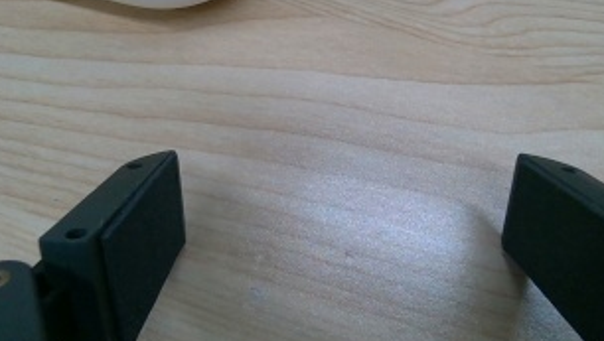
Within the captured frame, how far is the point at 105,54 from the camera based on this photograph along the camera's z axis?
0.125m

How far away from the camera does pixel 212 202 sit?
104mm

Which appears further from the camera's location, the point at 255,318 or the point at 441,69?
the point at 441,69

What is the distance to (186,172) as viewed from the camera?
108 millimetres

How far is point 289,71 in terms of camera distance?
12.1cm

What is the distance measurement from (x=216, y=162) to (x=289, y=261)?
0.103ft

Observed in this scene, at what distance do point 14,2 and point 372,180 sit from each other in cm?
12.4

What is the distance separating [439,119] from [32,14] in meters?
0.126

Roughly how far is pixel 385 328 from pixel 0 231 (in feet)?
0.298

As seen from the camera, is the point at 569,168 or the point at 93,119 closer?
the point at 569,168

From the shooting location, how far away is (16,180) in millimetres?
107

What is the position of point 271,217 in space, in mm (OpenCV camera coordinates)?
(-7, 11, 102)

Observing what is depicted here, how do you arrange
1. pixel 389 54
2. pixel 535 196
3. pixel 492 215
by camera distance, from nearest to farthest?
pixel 535 196 < pixel 492 215 < pixel 389 54

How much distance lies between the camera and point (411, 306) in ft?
0.305

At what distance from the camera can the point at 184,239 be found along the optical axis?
99mm

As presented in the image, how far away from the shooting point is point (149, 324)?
92mm

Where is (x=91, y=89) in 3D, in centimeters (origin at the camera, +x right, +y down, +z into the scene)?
(-5.8, -2.3, 11.9)

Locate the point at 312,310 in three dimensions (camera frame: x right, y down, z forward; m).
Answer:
(0.002, 0.030, 0.093)

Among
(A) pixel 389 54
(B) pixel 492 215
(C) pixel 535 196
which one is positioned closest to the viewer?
(C) pixel 535 196

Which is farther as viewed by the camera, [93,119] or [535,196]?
[93,119]

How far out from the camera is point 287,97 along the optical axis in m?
0.118

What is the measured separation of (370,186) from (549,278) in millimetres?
43

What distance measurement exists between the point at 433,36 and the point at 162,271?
0.328ft
